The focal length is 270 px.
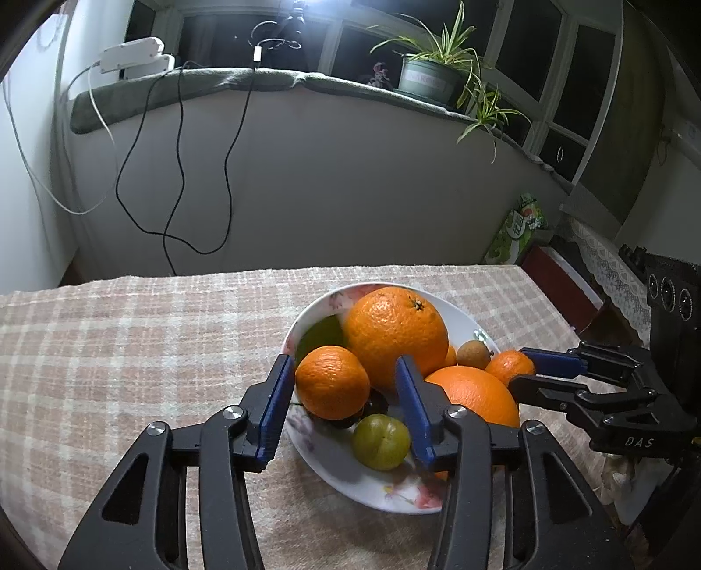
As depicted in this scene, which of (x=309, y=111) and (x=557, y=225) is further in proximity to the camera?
(x=557, y=225)

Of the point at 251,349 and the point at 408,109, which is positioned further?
the point at 408,109

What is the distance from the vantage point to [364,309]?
0.168 metres

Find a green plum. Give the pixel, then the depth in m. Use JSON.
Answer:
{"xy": [380, 442], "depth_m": 0.127}

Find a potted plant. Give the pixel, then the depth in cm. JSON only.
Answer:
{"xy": [432, 75], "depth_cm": 42.7}

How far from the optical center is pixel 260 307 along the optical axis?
8.78 inches

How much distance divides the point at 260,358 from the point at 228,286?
3.19 inches

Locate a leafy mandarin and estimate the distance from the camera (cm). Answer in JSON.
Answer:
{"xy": [332, 382], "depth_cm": 12.0}

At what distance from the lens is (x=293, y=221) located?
54.2 cm

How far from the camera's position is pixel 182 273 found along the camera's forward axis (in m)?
0.499

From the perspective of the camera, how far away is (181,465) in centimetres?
6.2

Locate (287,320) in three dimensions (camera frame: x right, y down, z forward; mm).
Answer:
(-48, 24, 219)

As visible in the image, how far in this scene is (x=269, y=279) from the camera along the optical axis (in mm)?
251

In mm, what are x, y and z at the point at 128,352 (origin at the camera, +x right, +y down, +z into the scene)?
(-168, 47, 155)

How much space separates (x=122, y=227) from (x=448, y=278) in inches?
22.37

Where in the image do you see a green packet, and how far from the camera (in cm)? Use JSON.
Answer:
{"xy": [517, 228], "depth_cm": 72.4}

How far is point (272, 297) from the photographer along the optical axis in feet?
0.769

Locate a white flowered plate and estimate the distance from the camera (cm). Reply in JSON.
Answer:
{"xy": [346, 478], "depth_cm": 11.4}

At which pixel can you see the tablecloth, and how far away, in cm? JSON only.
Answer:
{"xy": [132, 351], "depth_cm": 15.7}

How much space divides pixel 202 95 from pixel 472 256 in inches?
34.64

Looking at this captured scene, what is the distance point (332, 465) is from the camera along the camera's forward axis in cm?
11.8

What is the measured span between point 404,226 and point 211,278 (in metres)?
0.521
